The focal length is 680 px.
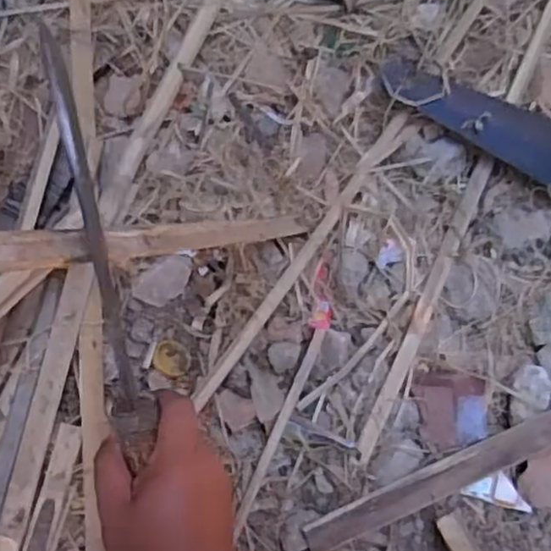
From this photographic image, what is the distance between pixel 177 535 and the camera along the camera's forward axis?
38.9 cm

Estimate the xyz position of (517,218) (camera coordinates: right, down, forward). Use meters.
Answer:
(0.256, -0.055, 0.736)

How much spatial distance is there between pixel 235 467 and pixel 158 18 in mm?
492

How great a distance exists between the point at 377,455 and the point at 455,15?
500 mm

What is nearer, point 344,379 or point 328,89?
point 344,379

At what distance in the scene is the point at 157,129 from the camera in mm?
742

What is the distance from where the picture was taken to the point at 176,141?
2.433 ft

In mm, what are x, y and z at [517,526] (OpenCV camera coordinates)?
(244, 253, 651)

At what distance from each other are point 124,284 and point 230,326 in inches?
4.65

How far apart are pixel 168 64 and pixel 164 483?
0.51 meters

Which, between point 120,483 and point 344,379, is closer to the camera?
point 120,483

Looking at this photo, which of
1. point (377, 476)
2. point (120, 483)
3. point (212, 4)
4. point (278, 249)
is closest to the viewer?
point (120, 483)

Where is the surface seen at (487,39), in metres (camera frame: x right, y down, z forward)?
(0.238, -0.257, 0.813)

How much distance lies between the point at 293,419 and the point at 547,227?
34.0 centimetres

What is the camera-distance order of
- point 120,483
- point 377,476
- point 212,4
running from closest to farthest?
point 120,483 → point 377,476 → point 212,4

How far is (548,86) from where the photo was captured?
0.80 metres

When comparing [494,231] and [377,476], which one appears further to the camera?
[494,231]

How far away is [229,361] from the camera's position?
680 millimetres

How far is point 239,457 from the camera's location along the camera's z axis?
64.9 centimetres

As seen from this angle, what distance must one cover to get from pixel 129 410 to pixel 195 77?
45.3 cm

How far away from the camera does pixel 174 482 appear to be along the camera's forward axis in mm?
400

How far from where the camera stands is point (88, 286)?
67.1 centimetres

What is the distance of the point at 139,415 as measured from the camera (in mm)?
410
